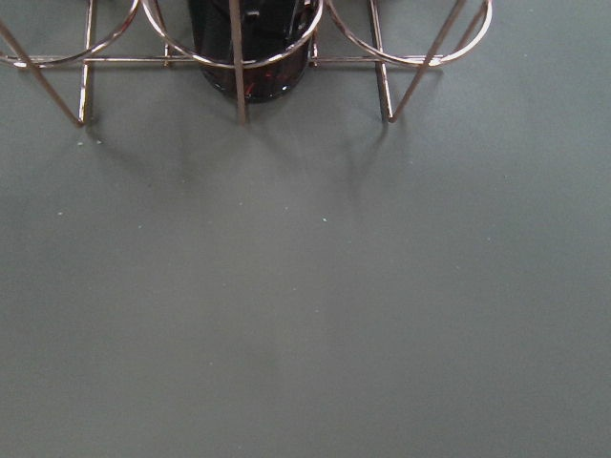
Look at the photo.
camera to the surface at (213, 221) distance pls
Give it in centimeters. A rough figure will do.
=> 25cm
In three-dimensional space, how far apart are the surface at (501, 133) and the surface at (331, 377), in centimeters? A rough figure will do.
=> 18cm
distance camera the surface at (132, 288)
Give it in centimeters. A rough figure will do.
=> 23cm
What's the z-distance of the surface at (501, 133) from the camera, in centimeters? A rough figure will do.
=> 28cm
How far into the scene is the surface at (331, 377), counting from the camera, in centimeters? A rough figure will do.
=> 23cm
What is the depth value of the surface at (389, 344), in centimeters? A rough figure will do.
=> 24cm
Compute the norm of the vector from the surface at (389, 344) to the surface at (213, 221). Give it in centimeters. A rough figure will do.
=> 12cm
